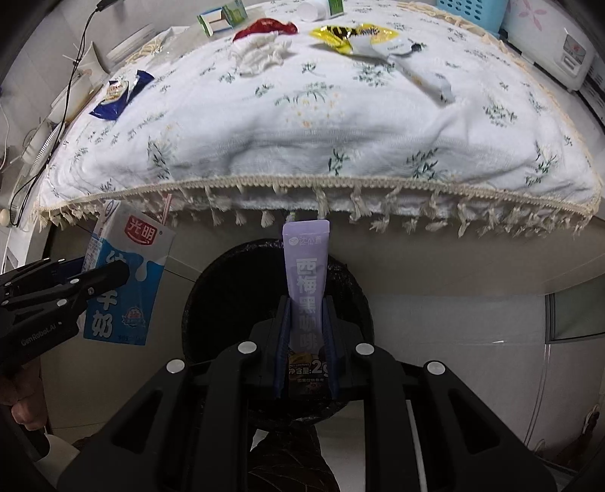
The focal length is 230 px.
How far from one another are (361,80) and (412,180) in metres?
0.085

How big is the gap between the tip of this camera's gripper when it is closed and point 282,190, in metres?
0.095

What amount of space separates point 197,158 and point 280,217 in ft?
0.391

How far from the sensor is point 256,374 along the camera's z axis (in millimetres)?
67

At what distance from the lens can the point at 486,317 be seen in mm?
786

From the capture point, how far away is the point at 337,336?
0.085 metres

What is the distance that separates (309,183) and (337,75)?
0.091 m

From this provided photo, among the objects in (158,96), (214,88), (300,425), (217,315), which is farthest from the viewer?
(217,315)

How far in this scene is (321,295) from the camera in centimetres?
12.7

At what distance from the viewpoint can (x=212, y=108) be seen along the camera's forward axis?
14.5 centimetres

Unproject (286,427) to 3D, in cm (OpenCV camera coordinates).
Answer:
(-2.9, 24.3, 24.3)

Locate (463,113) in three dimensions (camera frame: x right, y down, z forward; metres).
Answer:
(0.107, -0.092, 0.115)

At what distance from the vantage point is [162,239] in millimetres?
165

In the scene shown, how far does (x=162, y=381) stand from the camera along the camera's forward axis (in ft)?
0.174

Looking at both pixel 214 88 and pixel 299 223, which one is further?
pixel 214 88

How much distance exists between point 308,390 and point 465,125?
0.622 ft

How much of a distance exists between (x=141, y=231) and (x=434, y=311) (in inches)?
38.72

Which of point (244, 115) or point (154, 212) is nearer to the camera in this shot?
point (244, 115)

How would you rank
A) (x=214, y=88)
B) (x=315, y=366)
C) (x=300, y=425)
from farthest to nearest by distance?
1. (x=300, y=425)
2. (x=214, y=88)
3. (x=315, y=366)

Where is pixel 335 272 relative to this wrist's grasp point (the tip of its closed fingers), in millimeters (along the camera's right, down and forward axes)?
(36, -2, 182)

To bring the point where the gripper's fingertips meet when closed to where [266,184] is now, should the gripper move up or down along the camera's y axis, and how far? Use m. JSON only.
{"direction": "up", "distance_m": 0.083}

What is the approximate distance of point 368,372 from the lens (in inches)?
2.64

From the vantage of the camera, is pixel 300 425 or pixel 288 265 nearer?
pixel 288 265

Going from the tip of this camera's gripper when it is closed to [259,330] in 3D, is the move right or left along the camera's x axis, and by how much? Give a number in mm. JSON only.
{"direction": "left", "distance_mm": 21}

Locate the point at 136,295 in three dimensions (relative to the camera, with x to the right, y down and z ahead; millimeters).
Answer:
(-135, 38, 144)

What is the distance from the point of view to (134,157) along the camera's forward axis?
0.502ft

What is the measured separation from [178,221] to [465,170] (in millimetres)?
311
